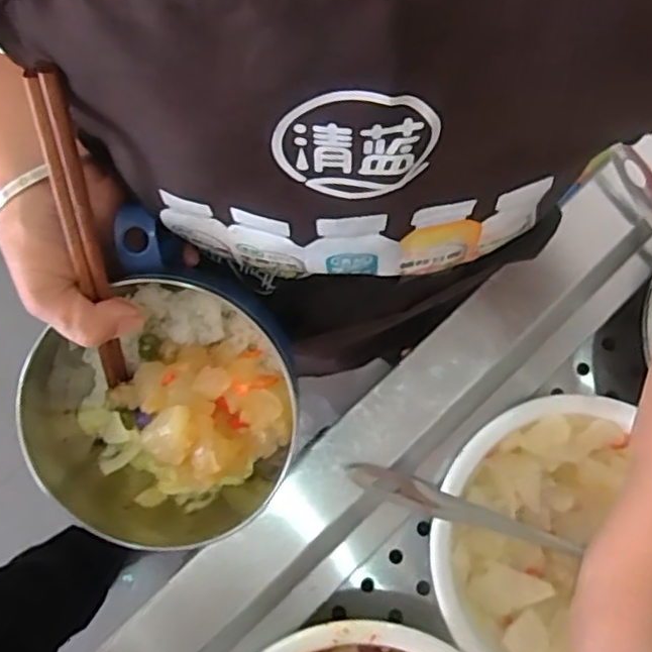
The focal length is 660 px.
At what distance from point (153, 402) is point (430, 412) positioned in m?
0.233

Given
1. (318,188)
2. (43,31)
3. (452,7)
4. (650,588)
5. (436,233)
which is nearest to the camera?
(452,7)

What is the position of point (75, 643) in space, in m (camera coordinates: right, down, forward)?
(-0.377, 0.462, 1.020)

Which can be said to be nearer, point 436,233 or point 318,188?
point 318,188

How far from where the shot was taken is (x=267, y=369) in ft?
1.274

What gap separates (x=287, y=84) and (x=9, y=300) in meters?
1.726

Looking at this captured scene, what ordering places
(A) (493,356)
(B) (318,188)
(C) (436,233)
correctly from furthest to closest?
(A) (493,356)
(C) (436,233)
(B) (318,188)

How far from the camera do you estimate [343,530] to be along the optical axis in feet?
1.680

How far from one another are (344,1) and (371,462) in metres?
0.384

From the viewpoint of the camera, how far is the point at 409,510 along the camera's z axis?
1.913ft

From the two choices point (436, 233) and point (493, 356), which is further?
point (493, 356)

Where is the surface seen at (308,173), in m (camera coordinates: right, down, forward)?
(-0.007, -0.058, 0.240)

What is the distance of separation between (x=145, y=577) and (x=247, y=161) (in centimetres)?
106.3

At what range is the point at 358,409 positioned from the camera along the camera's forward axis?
512 millimetres

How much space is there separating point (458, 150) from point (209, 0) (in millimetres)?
104

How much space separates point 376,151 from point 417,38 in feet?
0.159

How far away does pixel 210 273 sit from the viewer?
0.393 m

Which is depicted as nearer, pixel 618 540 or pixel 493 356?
pixel 618 540

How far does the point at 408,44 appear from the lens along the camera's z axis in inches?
7.21

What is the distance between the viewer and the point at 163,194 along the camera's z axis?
0.291m

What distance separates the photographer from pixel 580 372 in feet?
1.928

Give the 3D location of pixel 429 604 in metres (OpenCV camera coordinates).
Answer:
(0.081, 0.220, 0.571)

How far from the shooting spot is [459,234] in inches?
11.98
